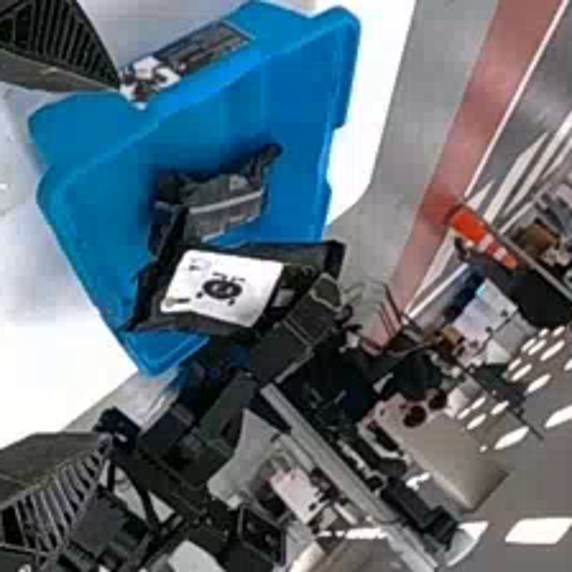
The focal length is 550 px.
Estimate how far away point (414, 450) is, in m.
6.730
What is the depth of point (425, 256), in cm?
543.5
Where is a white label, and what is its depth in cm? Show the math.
Position in the image: (223, 284)
Opposite edges: (174, 279), (272, 296)
Size in the image = √((272 - 174)² + (296 - 279)²) = 99 px
True size ≈ 6.0 cm
Distance from the camera = focal length × true size / size in the image = 550 × 6.0 / 99 = 33.3 cm
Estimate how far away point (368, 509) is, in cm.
230.3
